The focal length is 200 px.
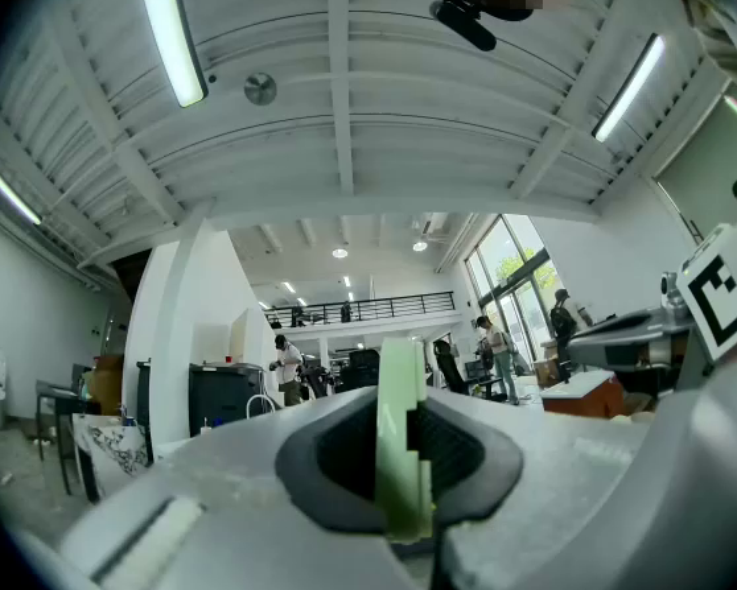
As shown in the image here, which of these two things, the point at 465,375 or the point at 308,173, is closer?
the point at 308,173

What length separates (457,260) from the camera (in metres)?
6.78

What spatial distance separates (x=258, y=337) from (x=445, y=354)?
2.35 meters

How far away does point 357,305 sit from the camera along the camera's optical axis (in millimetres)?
7300

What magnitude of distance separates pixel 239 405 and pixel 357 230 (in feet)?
20.74

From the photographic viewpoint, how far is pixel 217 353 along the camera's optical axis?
2653mm

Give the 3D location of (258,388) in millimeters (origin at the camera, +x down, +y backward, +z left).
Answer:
(812, -1548, 957)

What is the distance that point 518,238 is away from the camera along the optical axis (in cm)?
393.5

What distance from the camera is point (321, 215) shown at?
1.73 meters

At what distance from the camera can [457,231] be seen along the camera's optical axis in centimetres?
562.6

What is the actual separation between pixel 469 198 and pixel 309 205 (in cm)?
149.4

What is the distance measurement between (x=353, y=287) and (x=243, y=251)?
448.2 centimetres

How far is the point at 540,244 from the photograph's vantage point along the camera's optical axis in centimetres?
326.1

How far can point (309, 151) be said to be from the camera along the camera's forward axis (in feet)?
4.41

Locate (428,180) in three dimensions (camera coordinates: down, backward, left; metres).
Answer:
(-1.109, -1.681, -0.566)

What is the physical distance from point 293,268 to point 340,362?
12.487 ft

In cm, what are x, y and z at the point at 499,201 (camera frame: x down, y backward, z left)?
(-96.6, -166.7, -134.6)

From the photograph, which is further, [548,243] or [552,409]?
[548,243]

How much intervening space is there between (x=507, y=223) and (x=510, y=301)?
2089 mm

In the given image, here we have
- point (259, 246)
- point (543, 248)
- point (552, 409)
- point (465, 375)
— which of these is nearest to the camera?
point (552, 409)

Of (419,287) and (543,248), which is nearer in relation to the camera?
(543,248)

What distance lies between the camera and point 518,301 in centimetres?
426.7

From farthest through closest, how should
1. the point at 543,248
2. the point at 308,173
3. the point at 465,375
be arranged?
the point at 465,375 > the point at 543,248 > the point at 308,173
